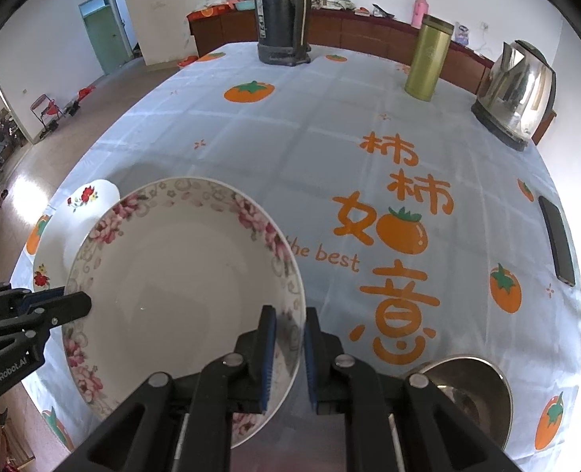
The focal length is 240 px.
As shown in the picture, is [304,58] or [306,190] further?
[304,58]

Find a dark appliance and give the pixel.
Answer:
(281, 25)

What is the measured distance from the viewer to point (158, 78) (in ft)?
8.17

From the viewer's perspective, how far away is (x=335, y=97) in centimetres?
35.9

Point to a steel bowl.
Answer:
(476,398)

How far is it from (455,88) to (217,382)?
752 mm

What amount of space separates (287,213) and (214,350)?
0.485 feet

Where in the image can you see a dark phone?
(557, 239)

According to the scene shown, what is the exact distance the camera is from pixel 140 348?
0.13 meters

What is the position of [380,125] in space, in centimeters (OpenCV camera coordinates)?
(13.4, -16.6, 31.8)

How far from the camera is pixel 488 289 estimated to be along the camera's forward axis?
0.624 ft

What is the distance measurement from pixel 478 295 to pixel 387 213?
0.435 ft

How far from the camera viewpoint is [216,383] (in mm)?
61

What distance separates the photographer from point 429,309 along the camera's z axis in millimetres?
185

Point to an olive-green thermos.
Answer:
[430, 57]

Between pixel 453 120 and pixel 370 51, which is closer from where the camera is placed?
pixel 453 120

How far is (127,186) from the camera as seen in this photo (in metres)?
0.27

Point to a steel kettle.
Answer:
[519,93]

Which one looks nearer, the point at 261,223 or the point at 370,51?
the point at 261,223

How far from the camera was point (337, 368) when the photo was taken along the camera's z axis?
0.228ft

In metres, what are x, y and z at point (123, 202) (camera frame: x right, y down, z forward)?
(-0.122, -0.027, 0.147)

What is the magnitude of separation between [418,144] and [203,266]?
32.3cm
